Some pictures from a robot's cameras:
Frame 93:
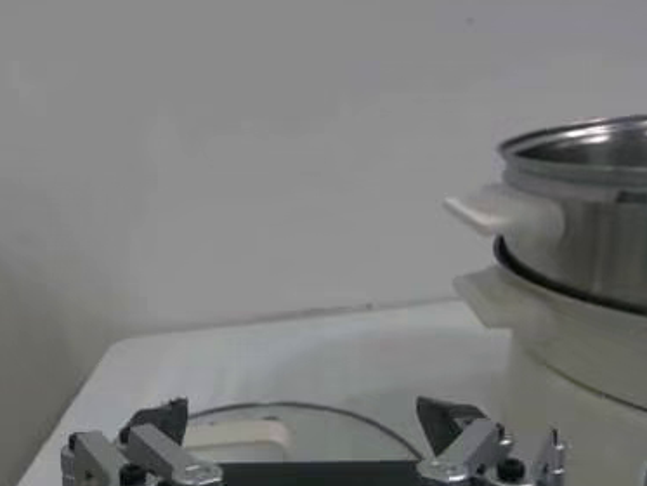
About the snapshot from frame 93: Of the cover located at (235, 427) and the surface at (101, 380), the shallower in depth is the cover located at (235, 427).
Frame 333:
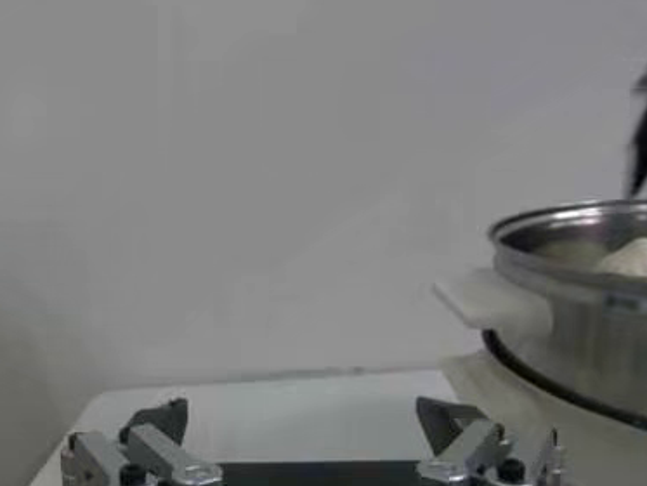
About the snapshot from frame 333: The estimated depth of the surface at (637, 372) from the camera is 268 mm.
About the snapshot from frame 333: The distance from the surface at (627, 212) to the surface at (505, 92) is 231 mm.
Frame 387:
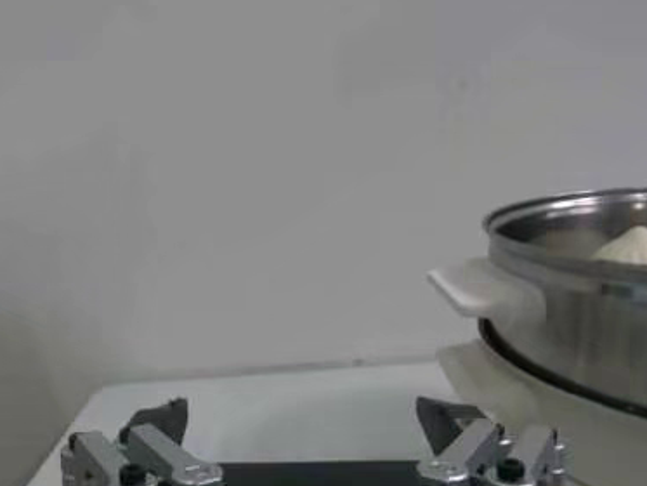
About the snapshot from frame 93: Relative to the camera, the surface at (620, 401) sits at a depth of 317 mm.
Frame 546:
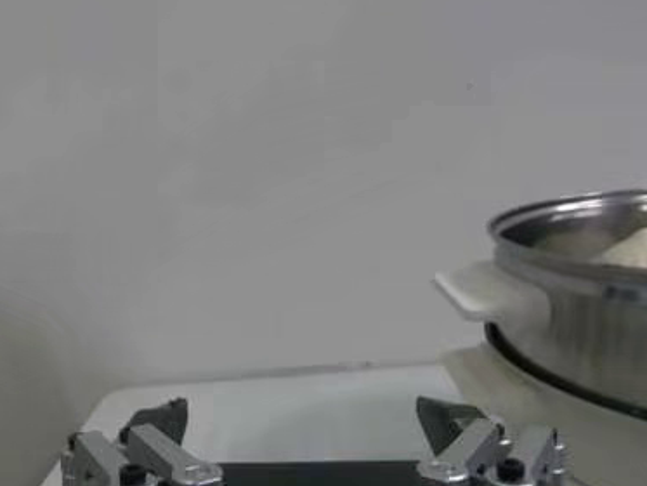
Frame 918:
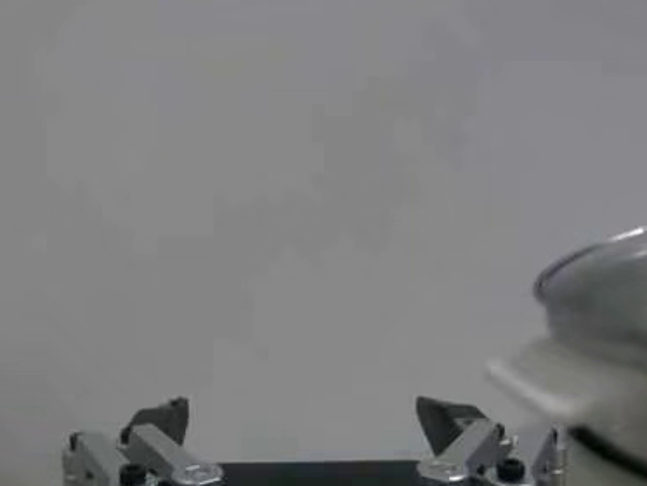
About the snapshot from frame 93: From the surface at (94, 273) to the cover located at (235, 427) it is 411 mm.
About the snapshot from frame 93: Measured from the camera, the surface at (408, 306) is 722 mm away.
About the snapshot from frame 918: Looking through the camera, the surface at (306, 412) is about 607 mm away.
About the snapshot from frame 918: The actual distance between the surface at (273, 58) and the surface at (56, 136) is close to 234 mm.
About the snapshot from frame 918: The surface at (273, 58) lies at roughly 578 mm from the camera.
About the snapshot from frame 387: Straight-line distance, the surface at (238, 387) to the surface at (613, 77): 541 mm.
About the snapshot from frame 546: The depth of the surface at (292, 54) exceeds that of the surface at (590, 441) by 339 mm.
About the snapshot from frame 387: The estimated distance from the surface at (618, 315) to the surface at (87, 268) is 579 mm.
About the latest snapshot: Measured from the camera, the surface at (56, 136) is 565 mm away.
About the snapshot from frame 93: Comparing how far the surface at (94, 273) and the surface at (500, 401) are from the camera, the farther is the surface at (94, 273).
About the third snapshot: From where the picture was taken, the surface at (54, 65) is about 621 mm away.
